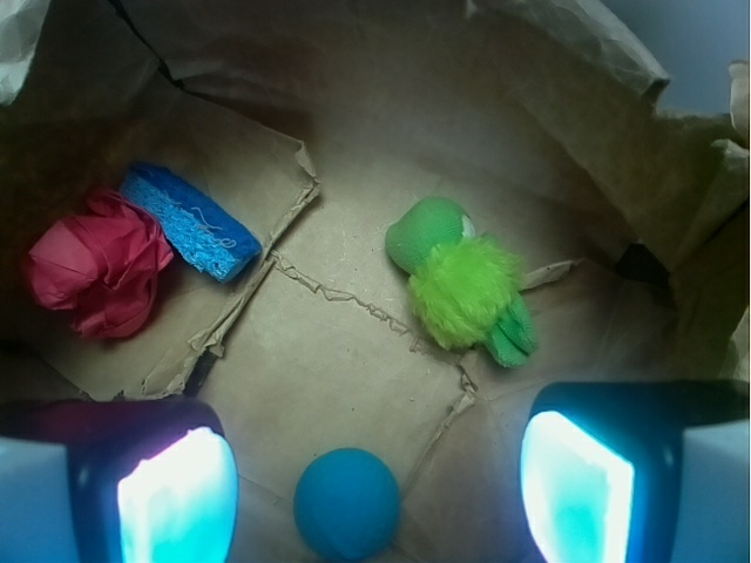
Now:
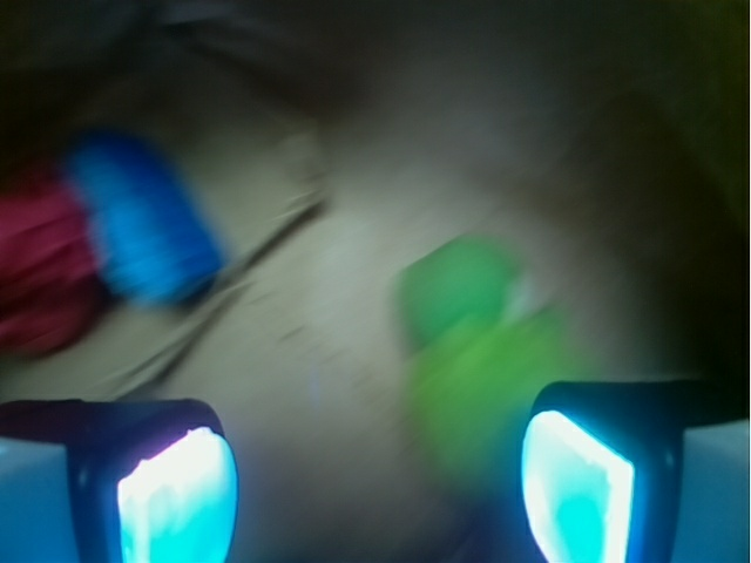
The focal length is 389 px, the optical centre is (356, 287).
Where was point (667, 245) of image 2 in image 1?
[550, 185]
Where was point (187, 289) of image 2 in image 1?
[243, 263]
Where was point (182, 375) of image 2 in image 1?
[239, 334]
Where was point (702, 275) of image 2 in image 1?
[575, 199]
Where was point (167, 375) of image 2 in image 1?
[229, 336]
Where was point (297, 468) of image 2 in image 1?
[340, 379]
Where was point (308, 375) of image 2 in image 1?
[335, 314]
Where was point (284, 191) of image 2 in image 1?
[294, 189]
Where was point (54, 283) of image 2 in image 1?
[145, 272]
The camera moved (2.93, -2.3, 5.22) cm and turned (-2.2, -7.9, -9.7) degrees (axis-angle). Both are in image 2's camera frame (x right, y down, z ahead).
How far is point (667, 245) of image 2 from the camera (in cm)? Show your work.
In image 1: (550, 185)
Lens distortion: too large to triangulate
Estimated depth ≈ 10.2 cm
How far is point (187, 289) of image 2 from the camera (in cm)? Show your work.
In image 1: (243, 263)
Lens distortion: small
Without the rotation = (243, 263) rotated by (2.2, 7.9, 9.7) degrees = (305, 235)
Parallax in x = 305 − 187 = 118 px
Pixels from centre = 305 − 356 = -51 px
Depth = (focal length × move right − pixels from centre × move ahead) / parallax = (389 × 2.93 − (-51) × 5.22) / 118 = (1139.77 − (-266.22)) / 118 = 1405.99 / 118 = 11.9 cm
